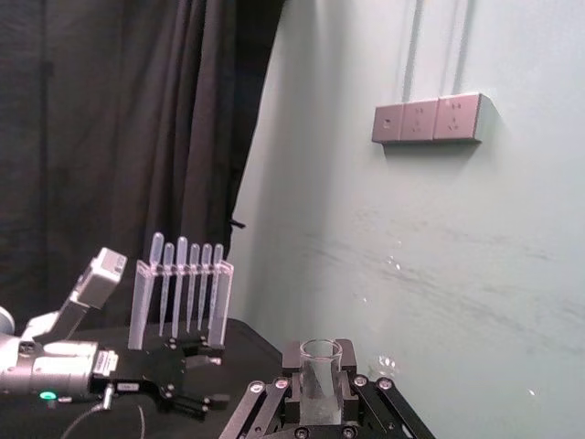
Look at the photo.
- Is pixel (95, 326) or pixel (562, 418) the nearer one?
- I'd say pixel (562, 418).
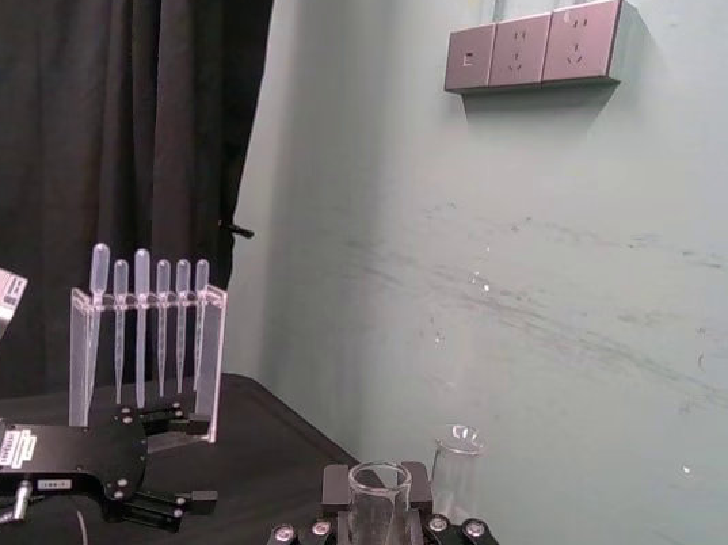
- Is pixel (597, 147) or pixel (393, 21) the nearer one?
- I'd say pixel (597, 147).
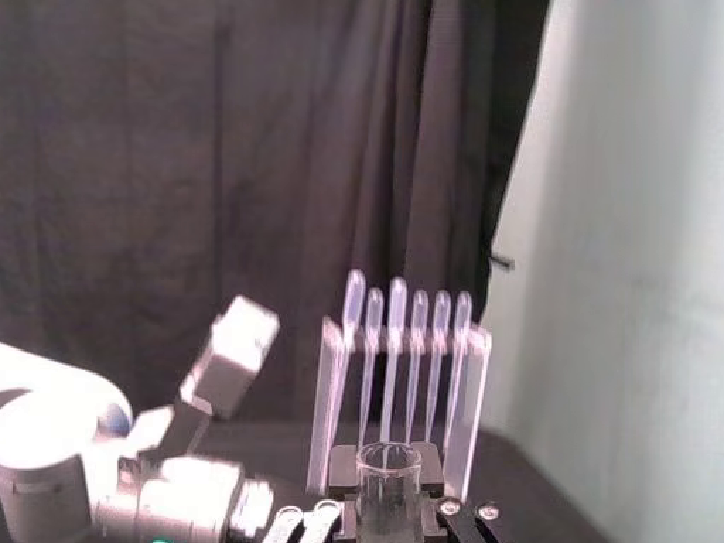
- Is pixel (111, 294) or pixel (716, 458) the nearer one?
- I'd say pixel (716, 458).
